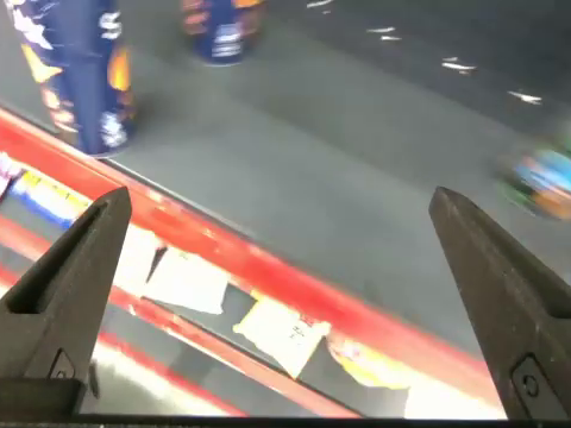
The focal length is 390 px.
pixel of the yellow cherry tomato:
no yellow cherry tomato in this image
